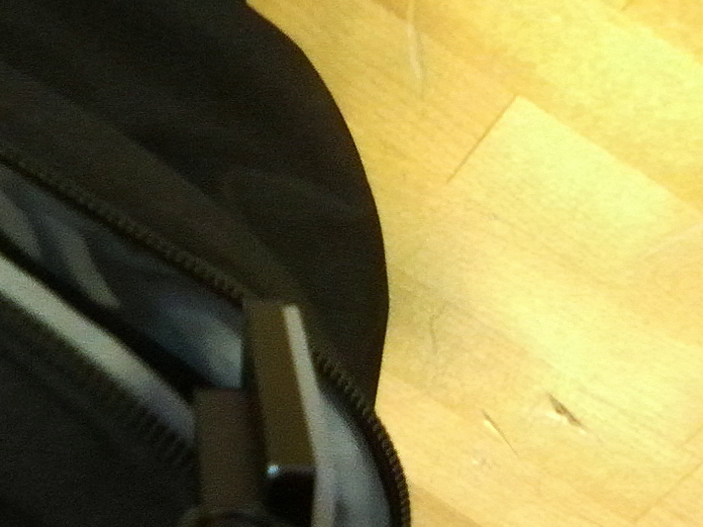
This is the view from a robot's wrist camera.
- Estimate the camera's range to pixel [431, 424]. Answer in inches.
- 12.3in or so.
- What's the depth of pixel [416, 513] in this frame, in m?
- Pixel [416, 513] sits about 0.327m away.
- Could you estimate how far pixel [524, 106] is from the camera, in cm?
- Looks like 27.2cm.
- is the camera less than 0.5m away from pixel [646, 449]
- yes
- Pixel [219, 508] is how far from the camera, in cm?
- 11.0cm from the camera.
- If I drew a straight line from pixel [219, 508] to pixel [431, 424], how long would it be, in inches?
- Somewhere around 8.2in.
